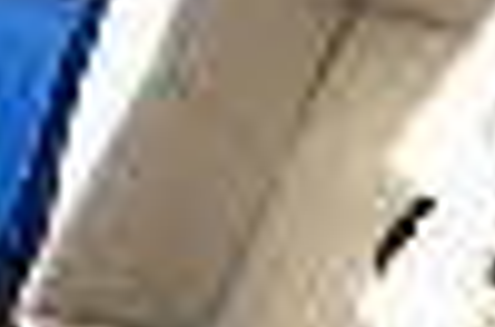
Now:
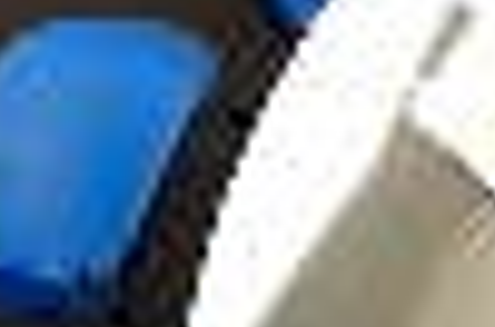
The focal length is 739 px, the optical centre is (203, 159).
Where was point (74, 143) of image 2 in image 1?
out of view
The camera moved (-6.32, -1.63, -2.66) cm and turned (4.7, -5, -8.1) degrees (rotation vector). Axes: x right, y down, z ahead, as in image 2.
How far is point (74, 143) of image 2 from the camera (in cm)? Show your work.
In image 1: out of view, so can't triangulate
Depth by eye ~ 110.7 cm
